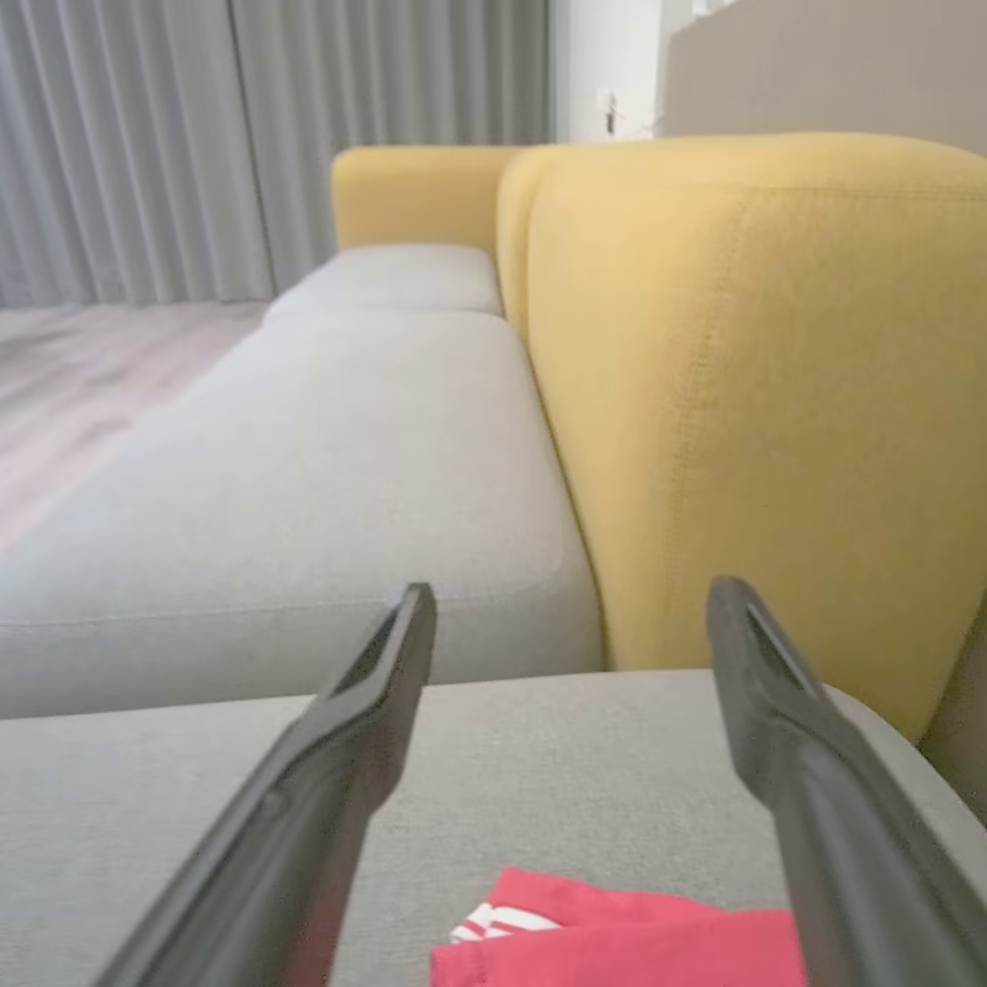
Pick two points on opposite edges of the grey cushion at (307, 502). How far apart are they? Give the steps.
Actual size ≈ 53.2 cm
Opposite edges: (39, 525), (564, 482)
Size in pixels = √((564 − 39)² + (525 − 482)²) = 527 px
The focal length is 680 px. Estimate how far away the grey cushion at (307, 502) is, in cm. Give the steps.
Depth = focal length × actual size ÷ size in pixels = 680 × 53.2 ÷ 527 = 68.6 cm
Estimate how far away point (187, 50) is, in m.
2.90
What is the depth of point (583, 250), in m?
0.78
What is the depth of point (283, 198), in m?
3.25
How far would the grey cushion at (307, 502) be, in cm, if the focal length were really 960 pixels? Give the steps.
Depth = focal length × actual size ÷ size in pixels = 960 × 53.2 ÷ 527 = 96.9 cm
